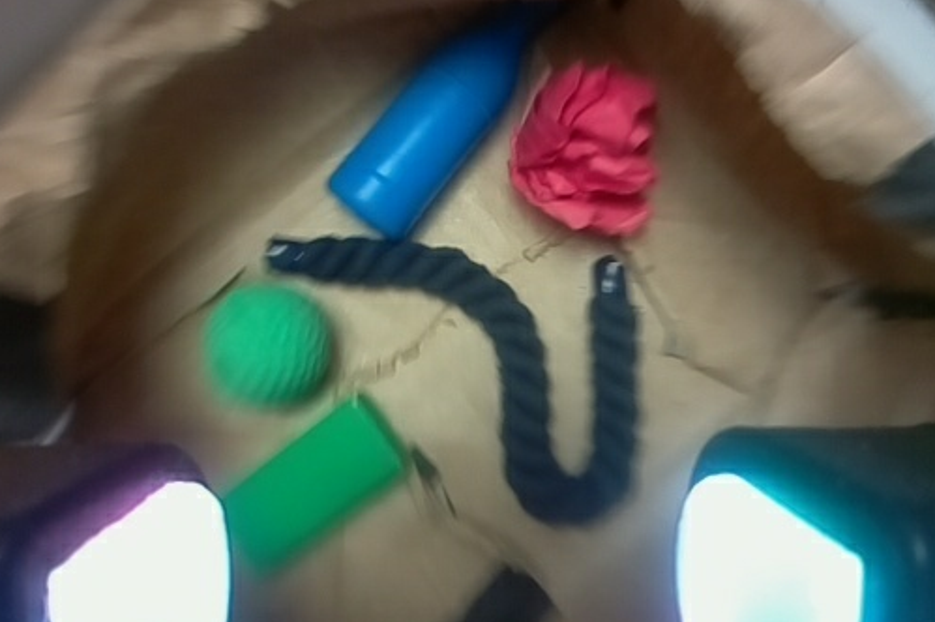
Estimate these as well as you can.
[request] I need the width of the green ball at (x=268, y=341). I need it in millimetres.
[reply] 38 millimetres
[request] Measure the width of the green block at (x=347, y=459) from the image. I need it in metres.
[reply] About 0.031 metres across.
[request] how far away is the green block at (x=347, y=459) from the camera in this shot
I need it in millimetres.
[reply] Close to 198 millimetres.
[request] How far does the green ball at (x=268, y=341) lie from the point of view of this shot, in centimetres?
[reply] I'd estimate 18.8 centimetres.
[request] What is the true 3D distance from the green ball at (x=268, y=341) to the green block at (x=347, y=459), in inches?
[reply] Somewhere around 1.8 inches.
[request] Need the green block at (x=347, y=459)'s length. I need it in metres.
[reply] I'd guess 0.062 metres.
